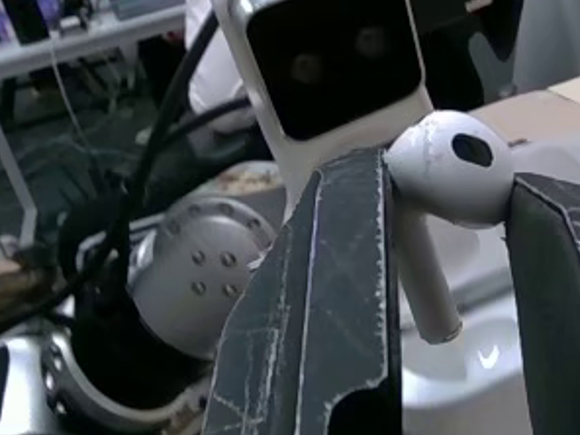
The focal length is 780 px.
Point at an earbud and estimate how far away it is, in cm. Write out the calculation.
Pixel: (451, 165)
Edge pixels: (398, 139), (510, 195)
Span in the image = √((510 - 398)² + (195 - 139)²) = 125 px
Physical span ≈ 1.6 cm
Distance = focal length · physical span / span in the image = 780 · 1.6 / 125 = 10.0 cm
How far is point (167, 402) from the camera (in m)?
0.31
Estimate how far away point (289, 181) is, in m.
0.21
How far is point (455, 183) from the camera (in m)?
0.09
